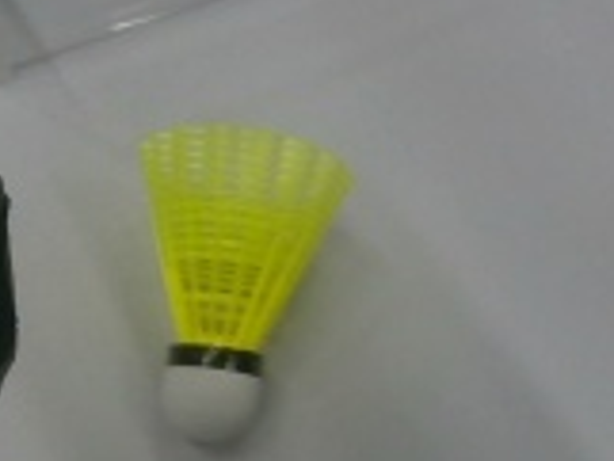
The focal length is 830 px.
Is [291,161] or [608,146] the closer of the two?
[291,161]

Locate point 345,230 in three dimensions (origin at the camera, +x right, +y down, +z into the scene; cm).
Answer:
(1.3, 0.0, 28.3)

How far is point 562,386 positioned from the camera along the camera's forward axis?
268 mm

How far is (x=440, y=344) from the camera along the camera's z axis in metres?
0.27

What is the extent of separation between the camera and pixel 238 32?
0.32m

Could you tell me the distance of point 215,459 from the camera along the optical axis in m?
0.24

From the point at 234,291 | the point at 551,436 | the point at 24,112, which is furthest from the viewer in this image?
the point at 24,112

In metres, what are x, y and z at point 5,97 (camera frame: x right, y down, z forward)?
(-0.105, -0.047, 0.283)

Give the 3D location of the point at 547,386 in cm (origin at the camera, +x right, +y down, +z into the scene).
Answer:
(7.6, 4.9, 26.7)

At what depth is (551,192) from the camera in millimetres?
308

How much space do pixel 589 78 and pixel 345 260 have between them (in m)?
0.14

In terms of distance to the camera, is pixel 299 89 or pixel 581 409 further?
pixel 299 89

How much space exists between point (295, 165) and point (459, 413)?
0.306 ft

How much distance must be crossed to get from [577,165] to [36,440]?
0.702ft

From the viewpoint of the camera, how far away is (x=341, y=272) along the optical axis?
0.900 feet

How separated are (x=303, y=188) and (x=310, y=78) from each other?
0.10 m

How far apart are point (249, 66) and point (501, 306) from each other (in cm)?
12.7

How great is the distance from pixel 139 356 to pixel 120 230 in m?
0.04

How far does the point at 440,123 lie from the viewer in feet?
1.03

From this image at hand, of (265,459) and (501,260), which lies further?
(501,260)

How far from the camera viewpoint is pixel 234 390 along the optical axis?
0.726ft

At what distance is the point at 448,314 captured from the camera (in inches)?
10.78

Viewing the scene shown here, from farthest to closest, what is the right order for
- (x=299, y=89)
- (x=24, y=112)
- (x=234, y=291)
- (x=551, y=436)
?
(x=299, y=89) > (x=24, y=112) > (x=551, y=436) > (x=234, y=291)
